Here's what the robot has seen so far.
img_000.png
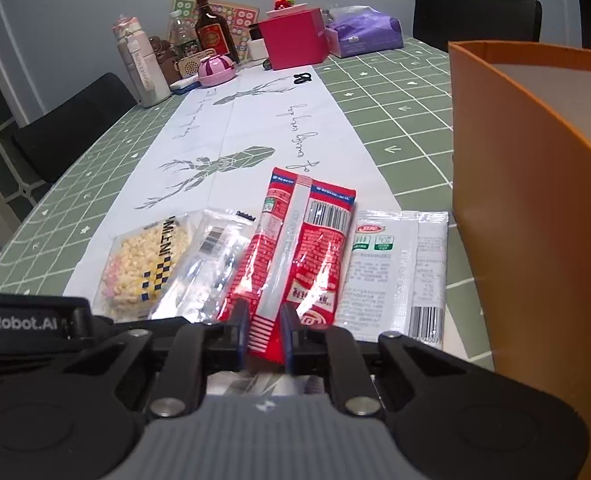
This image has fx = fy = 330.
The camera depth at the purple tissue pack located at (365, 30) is 59 centimetres.
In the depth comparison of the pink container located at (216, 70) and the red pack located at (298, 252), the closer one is the red pack.
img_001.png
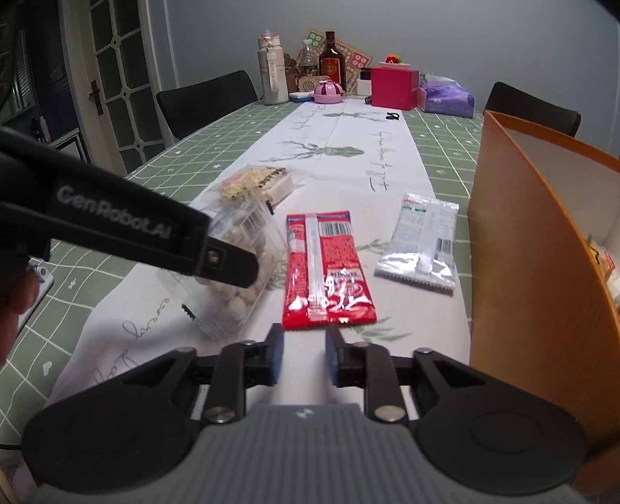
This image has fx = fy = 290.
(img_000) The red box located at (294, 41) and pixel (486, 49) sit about 58 centimetres from each other.
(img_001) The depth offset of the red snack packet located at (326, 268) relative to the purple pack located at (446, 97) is -42 centimetres.
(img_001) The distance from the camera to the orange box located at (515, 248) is 12 centimetres.
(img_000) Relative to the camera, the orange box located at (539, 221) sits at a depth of 9 centimetres.
